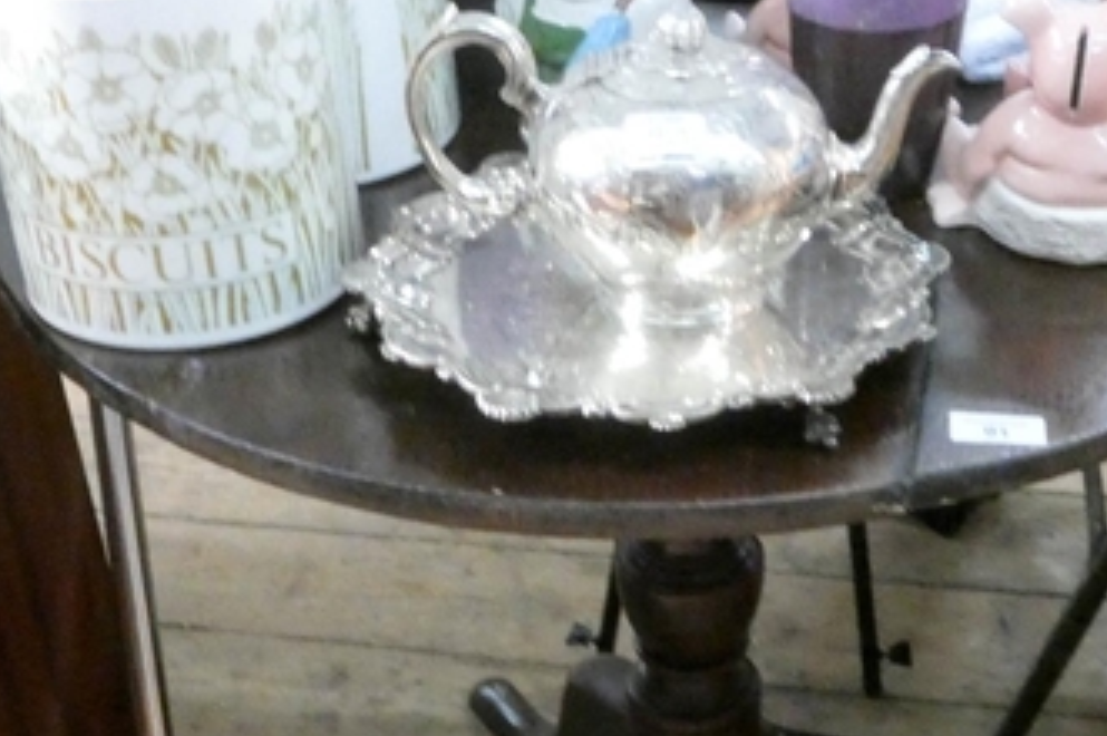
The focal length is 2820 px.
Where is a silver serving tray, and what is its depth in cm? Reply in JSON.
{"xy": [613, 362], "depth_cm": 116.3}
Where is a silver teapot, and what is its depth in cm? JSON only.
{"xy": [670, 158], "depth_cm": 113.7}
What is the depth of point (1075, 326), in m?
1.191
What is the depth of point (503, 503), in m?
1.103
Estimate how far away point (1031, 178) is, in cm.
121.8
